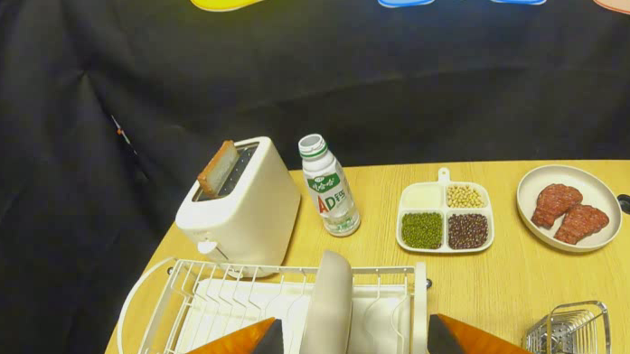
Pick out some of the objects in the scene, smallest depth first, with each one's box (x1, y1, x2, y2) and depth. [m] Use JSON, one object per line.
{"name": "brown meat patty", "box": [554, 204, 609, 245], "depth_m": 0.396}
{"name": "white toaster", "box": [175, 137, 302, 266], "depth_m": 0.400}
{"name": "bread slice", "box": [197, 140, 240, 198], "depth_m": 0.403}
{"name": "white bottle", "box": [298, 134, 360, 237], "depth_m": 0.414}
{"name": "white plate", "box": [516, 164, 623, 253], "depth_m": 0.437}
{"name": "brown meat patty", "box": [531, 183, 583, 228], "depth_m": 0.445}
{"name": "white divided tray", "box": [396, 168, 494, 254], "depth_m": 0.524}

